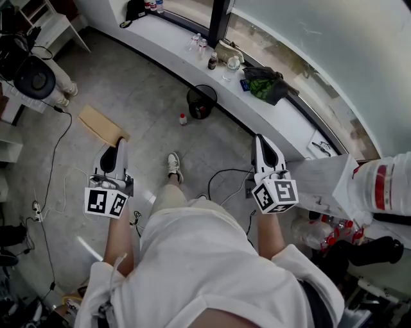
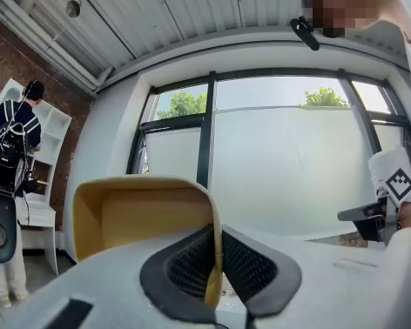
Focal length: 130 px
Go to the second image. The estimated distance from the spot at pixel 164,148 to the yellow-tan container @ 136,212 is 1456mm.
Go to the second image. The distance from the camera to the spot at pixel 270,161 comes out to 1059mm.
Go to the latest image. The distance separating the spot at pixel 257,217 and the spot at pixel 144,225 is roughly 1037mm.
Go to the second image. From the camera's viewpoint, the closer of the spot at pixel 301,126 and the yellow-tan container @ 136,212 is the yellow-tan container @ 136,212.
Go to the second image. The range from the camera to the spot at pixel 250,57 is 1179mm.
